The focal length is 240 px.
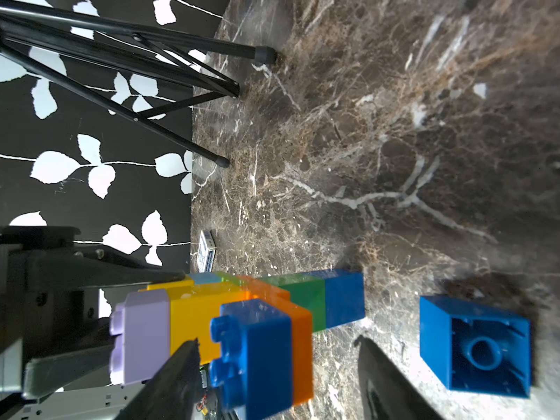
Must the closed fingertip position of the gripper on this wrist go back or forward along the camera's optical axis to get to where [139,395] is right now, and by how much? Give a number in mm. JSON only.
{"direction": "back", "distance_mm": 32}

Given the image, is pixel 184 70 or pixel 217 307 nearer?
pixel 217 307

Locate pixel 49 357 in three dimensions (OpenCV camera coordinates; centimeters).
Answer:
(-12.9, 7.7, 12.6)

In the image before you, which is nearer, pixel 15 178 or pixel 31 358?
pixel 31 358

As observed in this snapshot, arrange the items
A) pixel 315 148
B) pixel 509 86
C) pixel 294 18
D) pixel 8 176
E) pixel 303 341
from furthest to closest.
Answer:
pixel 8 176 → pixel 294 18 → pixel 315 148 → pixel 509 86 → pixel 303 341

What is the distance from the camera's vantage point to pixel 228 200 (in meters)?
0.447

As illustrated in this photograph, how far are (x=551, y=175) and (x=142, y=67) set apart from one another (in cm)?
42.5

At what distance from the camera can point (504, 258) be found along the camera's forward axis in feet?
0.374

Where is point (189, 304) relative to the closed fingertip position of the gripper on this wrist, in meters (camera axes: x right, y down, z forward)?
(-0.043, -0.008, 0.022)

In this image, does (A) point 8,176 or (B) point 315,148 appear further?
(A) point 8,176

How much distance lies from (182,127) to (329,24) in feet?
2.224

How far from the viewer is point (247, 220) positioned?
1.222ft

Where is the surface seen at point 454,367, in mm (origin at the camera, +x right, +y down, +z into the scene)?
(80, 68, 109)

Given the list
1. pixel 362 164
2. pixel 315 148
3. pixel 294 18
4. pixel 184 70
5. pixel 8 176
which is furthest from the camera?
pixel 8 176

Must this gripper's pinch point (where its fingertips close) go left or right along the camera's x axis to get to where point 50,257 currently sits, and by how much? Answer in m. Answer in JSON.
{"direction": "left", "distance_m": 0.129}

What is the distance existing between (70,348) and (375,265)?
203 millimetres

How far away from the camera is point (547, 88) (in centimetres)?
10.5

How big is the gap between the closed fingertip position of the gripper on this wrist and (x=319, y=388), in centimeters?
16.7

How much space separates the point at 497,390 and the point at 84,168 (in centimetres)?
88.2

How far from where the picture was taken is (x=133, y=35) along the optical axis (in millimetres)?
271

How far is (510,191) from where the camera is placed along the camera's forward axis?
4.46 inches

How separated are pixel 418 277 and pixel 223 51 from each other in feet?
1.005

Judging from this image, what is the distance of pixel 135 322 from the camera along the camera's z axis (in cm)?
10.5

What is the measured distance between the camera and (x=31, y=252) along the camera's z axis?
13.0 cm

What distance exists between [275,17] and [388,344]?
1.191 ft

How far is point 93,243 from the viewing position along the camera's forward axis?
673mm

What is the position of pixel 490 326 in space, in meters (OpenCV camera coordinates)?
(0.098, 0.050, 0.110)
